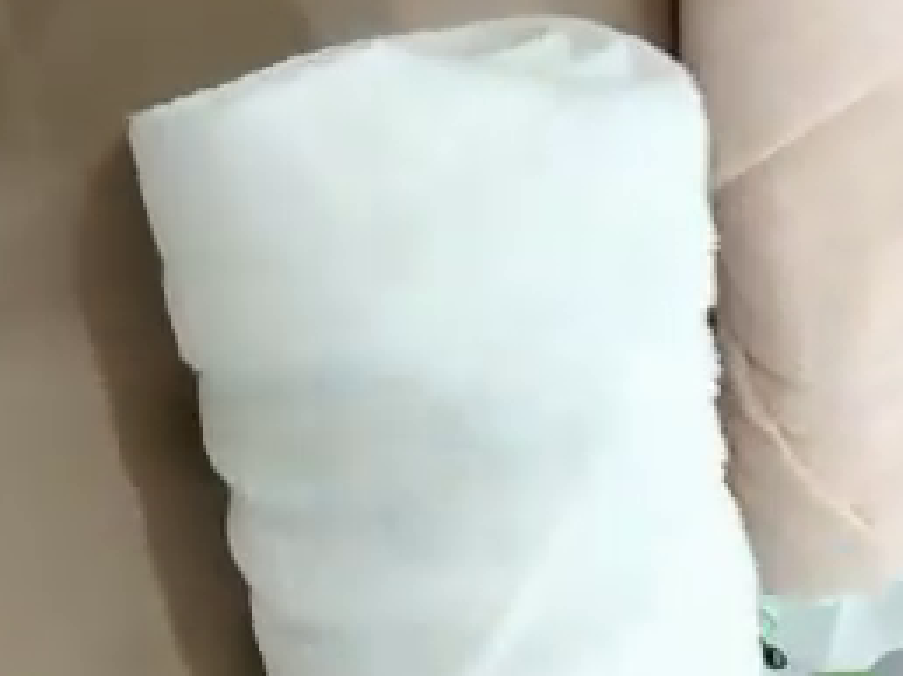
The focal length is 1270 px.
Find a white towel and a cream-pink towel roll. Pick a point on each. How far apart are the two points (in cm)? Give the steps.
White towel: at (439, 239), depth: about 15.3 cm
Cream-pink towel roll: at (820, 19), depth: about 29.1 cm
Offset across the image: about 11.7 cm
Depth offset = 29.1 - 15.3 = 13.8 cm
Distance = sqrt(offset across the image^2 + depth offset^2) = sqrt(11.7^2 + 13.8^2) = 18.1 cm
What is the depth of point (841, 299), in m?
0.32
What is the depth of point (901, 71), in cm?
29.5
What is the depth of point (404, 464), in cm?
16.3
